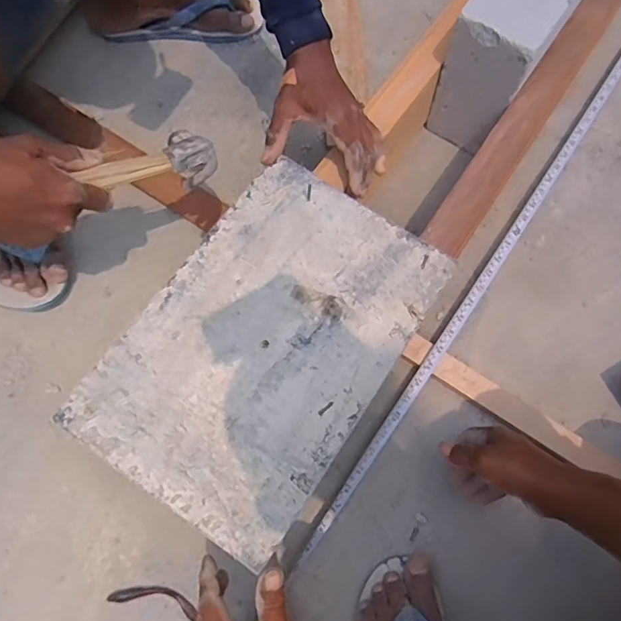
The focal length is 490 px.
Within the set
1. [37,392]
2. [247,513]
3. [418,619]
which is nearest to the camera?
[247,513]

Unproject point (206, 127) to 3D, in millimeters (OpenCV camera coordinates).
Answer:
(-154, -274, 747)

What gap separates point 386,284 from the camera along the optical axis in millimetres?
509

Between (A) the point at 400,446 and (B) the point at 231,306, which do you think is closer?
(B) the point at 231,306

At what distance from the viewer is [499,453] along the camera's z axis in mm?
445

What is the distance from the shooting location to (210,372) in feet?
1.593

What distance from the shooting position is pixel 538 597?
22.00 inches

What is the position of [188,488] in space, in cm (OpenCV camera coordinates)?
(-11.0, 16.3, 45.2)

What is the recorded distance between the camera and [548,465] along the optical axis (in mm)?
417

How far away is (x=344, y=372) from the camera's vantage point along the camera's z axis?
0.480m

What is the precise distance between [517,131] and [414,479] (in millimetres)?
446

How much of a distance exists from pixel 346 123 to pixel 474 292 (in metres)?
0.271

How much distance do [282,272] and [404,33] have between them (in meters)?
0.535

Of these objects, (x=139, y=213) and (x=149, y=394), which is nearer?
(x=149, y=394)

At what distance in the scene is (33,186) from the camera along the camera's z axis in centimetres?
42.7

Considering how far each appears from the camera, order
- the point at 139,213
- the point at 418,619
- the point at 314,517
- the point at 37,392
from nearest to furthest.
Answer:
the point at 418,619 < the point at 314,517 < the point at 37,392 < the point at 139,213

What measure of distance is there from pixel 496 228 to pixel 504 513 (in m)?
0.381

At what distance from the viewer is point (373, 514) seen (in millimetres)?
572

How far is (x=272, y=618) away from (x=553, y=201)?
63.2cm

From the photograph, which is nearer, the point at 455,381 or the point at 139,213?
the point at 455,381

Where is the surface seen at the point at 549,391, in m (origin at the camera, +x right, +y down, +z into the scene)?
(0.309, 0.105, 0.606)

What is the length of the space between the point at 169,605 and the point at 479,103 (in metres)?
0.716

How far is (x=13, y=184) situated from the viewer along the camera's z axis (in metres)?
0.419
